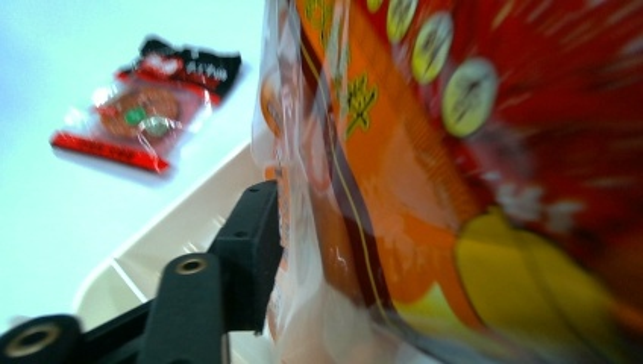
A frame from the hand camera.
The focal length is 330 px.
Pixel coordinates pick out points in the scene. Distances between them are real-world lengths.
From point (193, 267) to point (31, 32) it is forty-nine centimetres.
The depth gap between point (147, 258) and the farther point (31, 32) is twenty centimetres.
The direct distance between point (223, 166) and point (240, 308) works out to fourteen centimetres.
